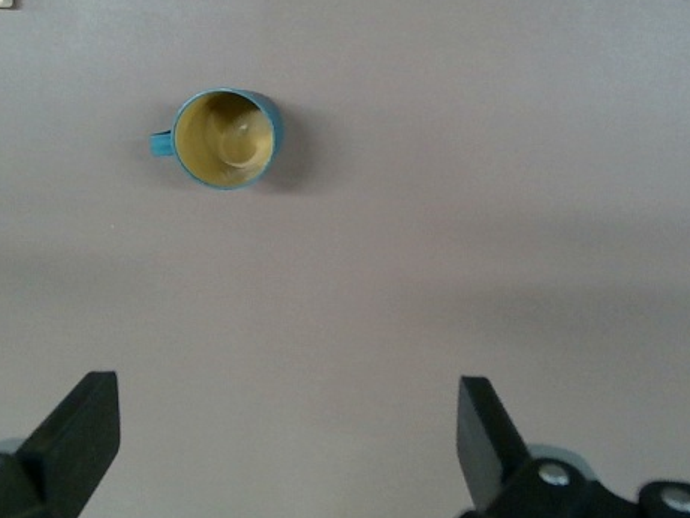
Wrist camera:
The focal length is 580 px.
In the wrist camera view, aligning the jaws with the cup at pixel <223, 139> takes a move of 8.9 centimetres left and 5.0 centimetres up.
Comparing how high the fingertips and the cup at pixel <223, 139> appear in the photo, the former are lower.
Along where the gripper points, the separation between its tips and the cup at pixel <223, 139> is 40.1 centimetres.
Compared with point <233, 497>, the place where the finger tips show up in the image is higher.
